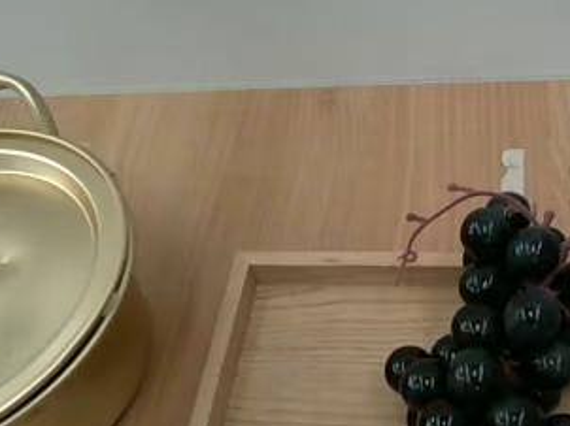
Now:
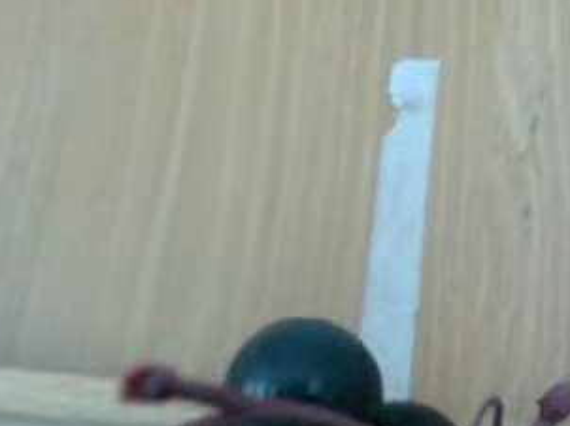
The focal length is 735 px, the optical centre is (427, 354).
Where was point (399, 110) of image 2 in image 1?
[507, 167]
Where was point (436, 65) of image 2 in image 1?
[523, 150]
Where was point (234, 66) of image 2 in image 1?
[430, 157]
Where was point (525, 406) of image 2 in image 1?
out of view
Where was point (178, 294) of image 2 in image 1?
[413, 243]
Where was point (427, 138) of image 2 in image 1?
[521, 177]
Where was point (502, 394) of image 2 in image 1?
hidden
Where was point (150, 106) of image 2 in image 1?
[393, 174]
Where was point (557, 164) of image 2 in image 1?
out of view
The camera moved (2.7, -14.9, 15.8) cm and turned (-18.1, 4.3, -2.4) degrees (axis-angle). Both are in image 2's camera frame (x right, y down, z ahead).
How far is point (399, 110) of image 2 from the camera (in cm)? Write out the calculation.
Same point in image 1: (507, 167)
Lens distortion: small
Without the rotation = (507, 167) rotated by (18.1, -4.3, 2.4) degrees = (473, -107)
Parallax in y = -107 - 110 = -217 px
Pixels from centre = -107 - 354 = -461 px
Depth = (focal length × move down - pixels from centre × move ahead) / parallax = (735 × (-14.9) - (-461) × 15.8) / (-217) = (-10951.5 - (-7283.8)) / (-217) = -3667.7 / (-217) = 16.9 cm
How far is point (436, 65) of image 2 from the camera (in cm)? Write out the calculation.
Same point in image 1: (523, 150)
Lens distortion: small
Without the rotation = (523, 150) rotated by (18.1, -4.3, 2.4) degrees = (492, -127)
Parallax in y = -127 - 65 = -192 px
Pixels from centre = -127 - 354 = -481 px
Depth = (focal length × move down - pixels from centre × move ahead) / parallax = (735 × (-14.9) - (-481) × 15.8) / (-192) = (-10951.5 - (-7599.8)) / (-192) = -3351.7 / (-192) = 17.5 cm
